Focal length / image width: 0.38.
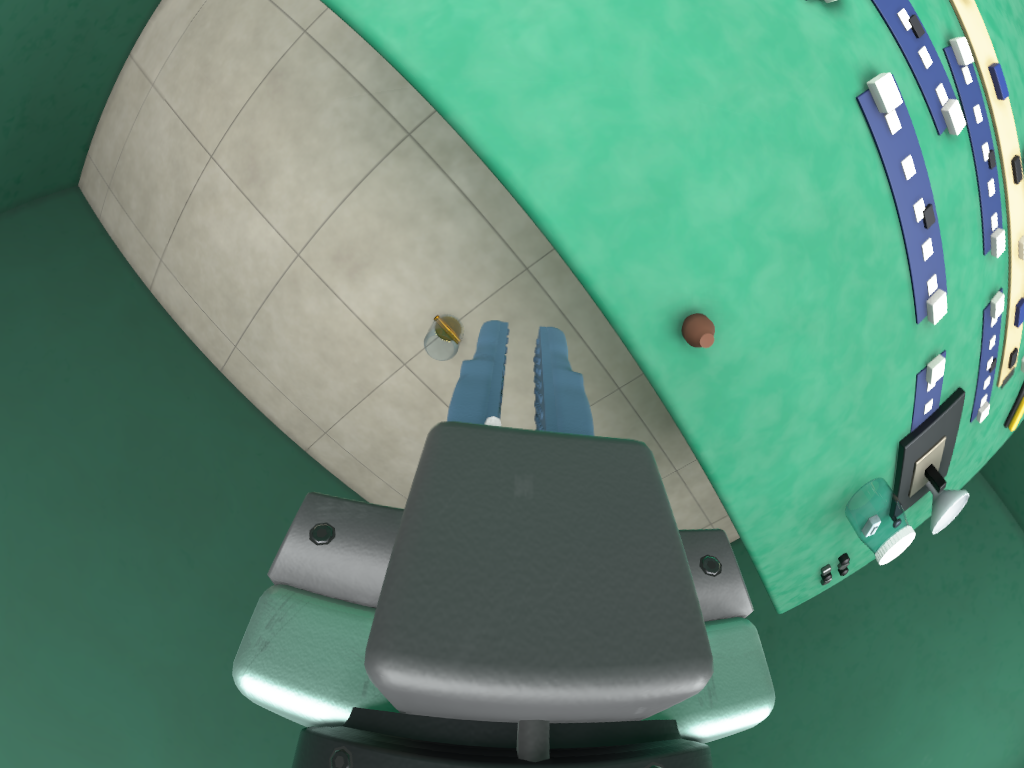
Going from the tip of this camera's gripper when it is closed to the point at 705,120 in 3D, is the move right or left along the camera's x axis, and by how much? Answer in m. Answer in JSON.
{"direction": "right", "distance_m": 0.151}

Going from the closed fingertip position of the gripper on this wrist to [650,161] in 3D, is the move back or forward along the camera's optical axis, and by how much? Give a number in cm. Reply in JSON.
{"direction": "forward", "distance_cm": 8.8}

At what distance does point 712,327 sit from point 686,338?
0.026m

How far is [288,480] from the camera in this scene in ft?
4.318

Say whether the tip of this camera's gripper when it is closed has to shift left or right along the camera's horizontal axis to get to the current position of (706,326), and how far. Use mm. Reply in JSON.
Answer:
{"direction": "right", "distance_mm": 164}

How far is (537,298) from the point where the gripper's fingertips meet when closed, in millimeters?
950

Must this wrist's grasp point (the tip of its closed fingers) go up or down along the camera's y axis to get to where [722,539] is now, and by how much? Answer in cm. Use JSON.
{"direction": "down", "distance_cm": 4.9}

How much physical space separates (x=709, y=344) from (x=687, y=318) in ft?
0.104

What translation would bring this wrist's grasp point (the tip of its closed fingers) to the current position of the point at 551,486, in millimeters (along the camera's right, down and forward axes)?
(0, 30, -125)

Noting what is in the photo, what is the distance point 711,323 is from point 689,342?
0.087 ft

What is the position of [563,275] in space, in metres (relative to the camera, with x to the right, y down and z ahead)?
(0.145, -0.305, 1.048)

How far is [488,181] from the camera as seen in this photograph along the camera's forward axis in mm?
915

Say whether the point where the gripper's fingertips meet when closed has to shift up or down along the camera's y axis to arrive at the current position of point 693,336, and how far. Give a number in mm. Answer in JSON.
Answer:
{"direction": "up", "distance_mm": 22}

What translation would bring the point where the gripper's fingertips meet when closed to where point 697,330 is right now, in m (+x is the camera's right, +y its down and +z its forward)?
(0.155, -0.027, 0.136)

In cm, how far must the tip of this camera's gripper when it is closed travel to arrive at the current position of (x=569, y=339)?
100.7

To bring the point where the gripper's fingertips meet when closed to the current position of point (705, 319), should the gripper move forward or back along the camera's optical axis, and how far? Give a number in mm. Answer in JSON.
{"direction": "forward", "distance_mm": 137}

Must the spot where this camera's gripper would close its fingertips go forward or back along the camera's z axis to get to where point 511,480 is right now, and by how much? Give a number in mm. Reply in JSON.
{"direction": "back", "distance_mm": 125}

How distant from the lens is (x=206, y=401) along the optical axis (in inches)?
45.28

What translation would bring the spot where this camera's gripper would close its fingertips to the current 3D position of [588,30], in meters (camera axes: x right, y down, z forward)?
(0.054, -0.249, 0.033)

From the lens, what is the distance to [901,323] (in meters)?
0.302
